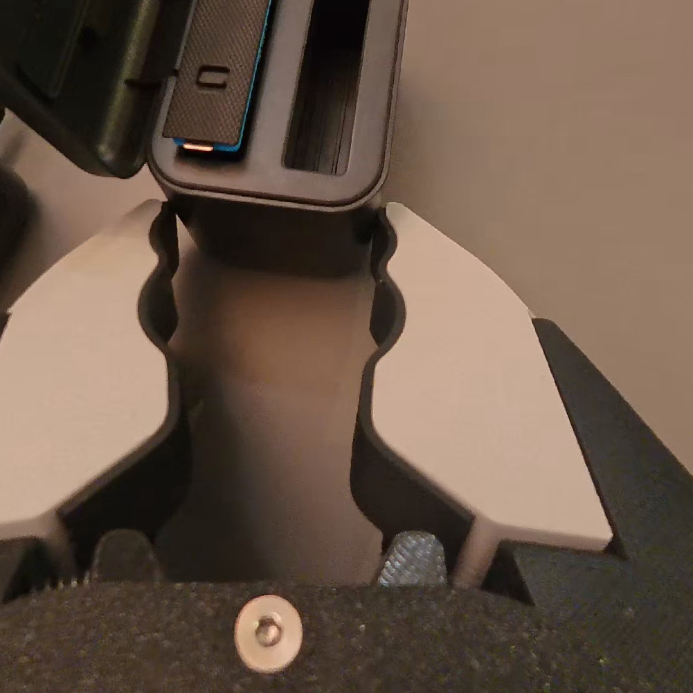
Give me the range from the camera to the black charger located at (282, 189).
About 10.0 cm.
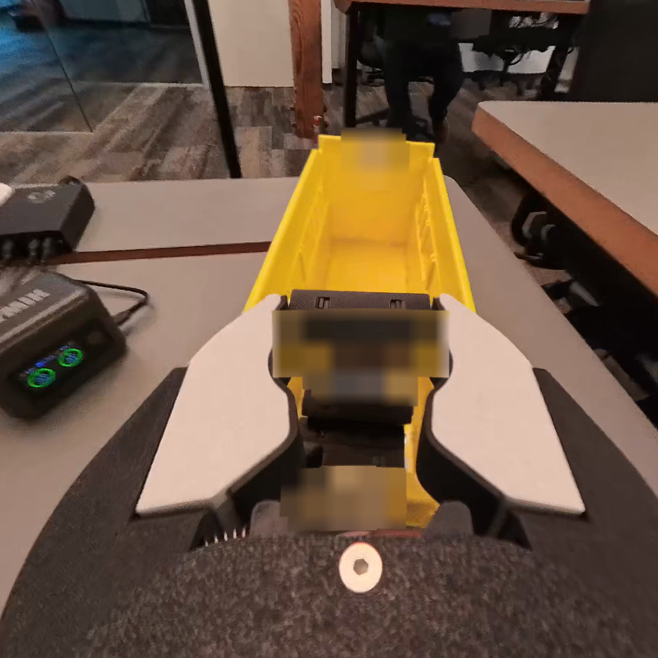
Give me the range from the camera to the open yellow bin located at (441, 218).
About 23.3 cm.
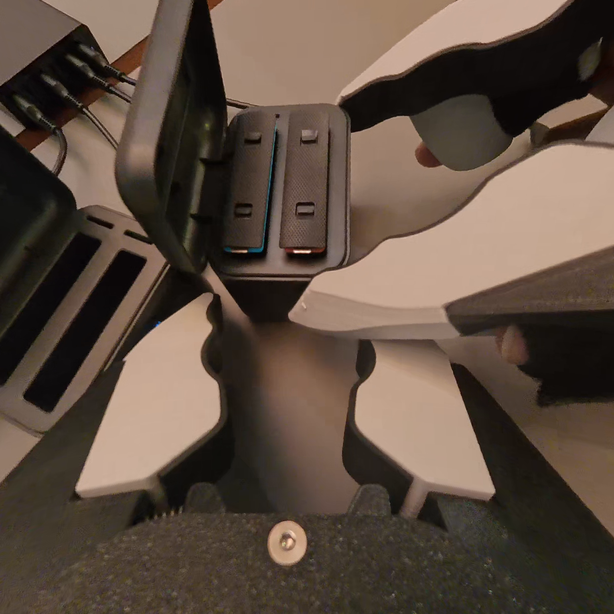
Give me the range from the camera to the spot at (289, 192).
About 10.8 cm.
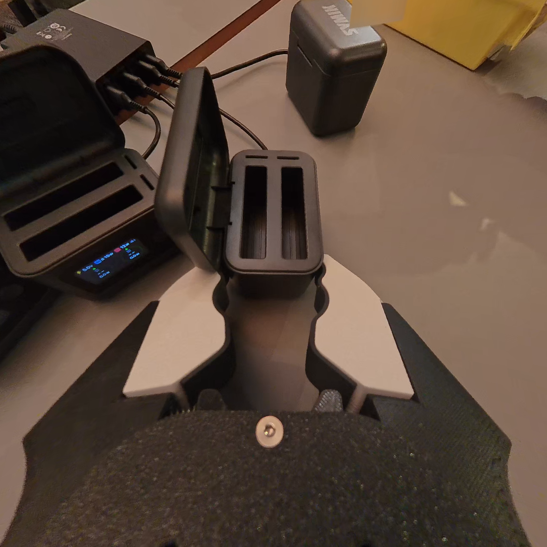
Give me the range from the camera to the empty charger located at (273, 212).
About 11.5 cm.
